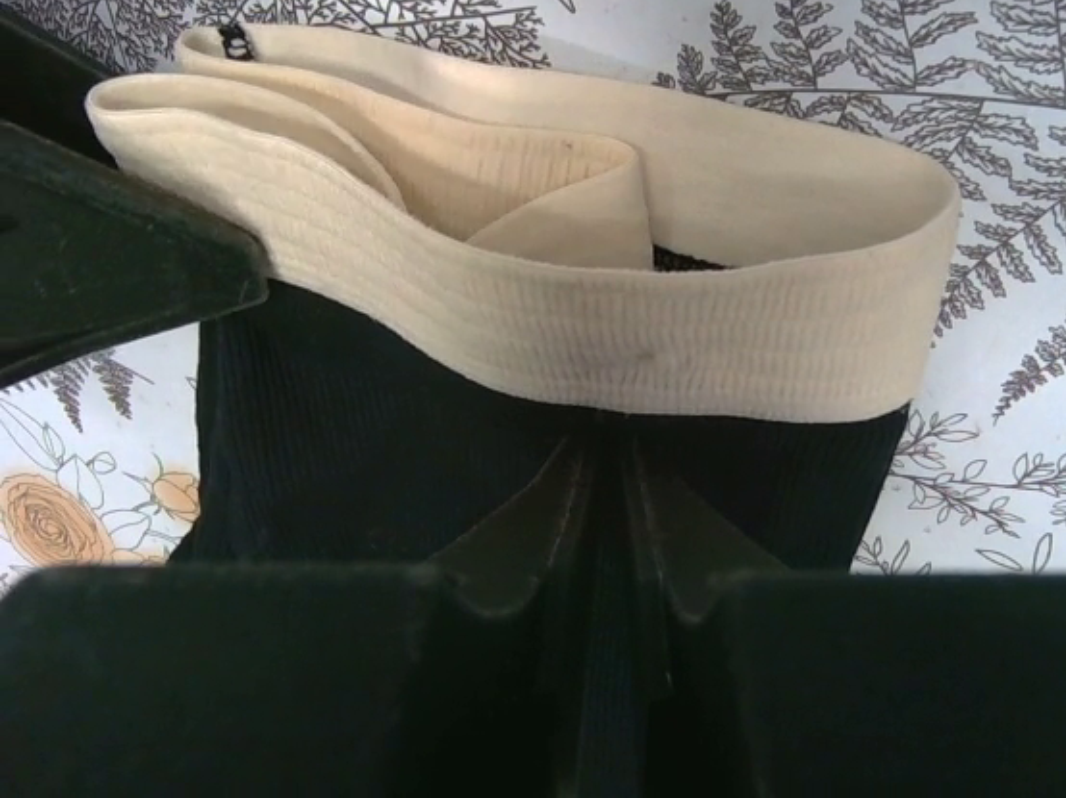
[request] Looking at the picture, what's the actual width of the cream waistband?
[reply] 5.2 centimetres.
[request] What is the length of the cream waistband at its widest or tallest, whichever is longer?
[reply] 13.4 centimetres.
